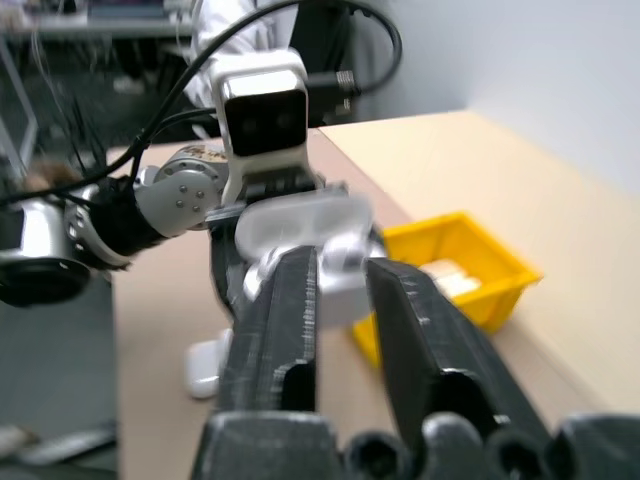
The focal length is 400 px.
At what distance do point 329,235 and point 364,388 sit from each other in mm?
232

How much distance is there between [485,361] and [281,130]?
162 mm

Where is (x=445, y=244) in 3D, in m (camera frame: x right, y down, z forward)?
(0.141, 0.005, 0.428)

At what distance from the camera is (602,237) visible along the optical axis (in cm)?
56.8

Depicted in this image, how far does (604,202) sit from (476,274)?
0.389 metres

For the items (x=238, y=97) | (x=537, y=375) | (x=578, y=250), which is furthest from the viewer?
(x=578, y=250)

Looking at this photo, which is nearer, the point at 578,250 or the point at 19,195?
the point at 19,195

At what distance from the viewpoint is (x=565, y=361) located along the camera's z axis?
0.378 metres

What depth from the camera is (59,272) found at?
28.2cm

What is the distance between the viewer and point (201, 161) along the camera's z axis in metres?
0.276

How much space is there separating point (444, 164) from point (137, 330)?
0.571 m

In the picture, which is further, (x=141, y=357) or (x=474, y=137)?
(x=474, y=137)

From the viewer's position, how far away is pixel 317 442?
48 mm

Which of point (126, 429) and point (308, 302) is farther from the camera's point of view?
point (126, 429)

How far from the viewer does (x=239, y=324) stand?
0.065 metres

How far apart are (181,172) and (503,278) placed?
0.320 meters

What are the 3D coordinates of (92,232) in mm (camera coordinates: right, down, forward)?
(-161, -5, 284)

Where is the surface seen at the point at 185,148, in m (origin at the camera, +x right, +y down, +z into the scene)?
(-0.095, -0.066, 0.287)

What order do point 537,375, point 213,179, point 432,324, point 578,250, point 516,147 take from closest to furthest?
point 432,324, point 213,179, point 537,375, point 578,250, point 516,147

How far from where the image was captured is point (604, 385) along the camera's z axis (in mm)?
360

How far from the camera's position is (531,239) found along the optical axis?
1.786ft

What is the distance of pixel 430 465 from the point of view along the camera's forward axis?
0.048 meters

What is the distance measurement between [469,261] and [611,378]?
0.166 meters
